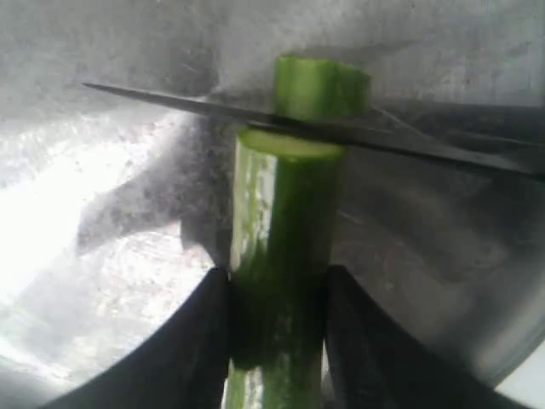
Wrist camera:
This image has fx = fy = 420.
which farther the green vegetable located at [285, 230] or the steel plate located at [103, 213]: steel plate
the point at [272, 282] range from camera (centimetres): 9.5
depth at the point at [20, 135] (centimetres): 12.4
point-to-point distance the green vegetable located at [285, 230]–the steel plate located at [103, 213] (centimetres): 6.5
true distance the point at [20, 135] to the point at [511, 37] (centimetres): 15.0
more distant: the point at [485, 303] or the point at [214, 46]: point at [485, 303]
depth to the point at [511, 37] (centimetres): 13.0
straight-line distance the point at [485, 303] to the point at [214, 46] (centimetres): 12.3
